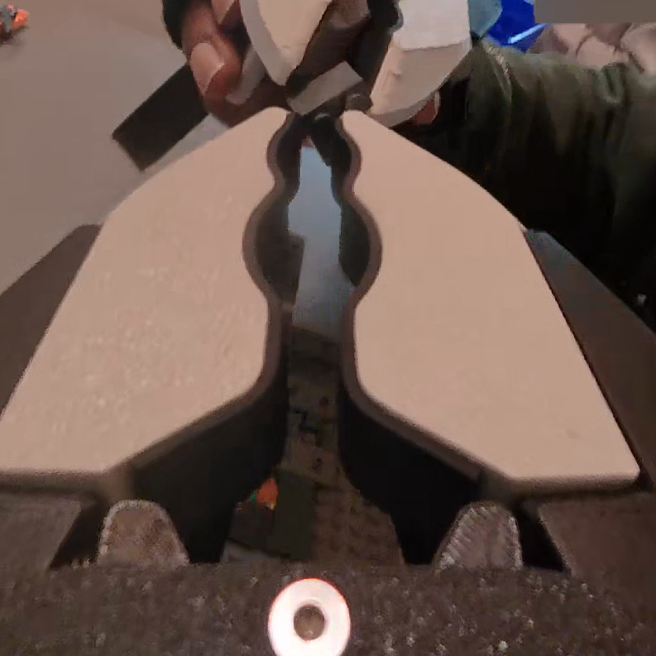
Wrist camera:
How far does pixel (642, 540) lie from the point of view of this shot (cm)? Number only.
6.6
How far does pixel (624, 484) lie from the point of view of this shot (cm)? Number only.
6.9
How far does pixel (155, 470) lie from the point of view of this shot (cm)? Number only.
6.9
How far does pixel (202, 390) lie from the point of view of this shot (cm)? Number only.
7.4
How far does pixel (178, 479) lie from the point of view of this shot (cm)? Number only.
7.1
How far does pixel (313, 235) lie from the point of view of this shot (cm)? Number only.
41.7
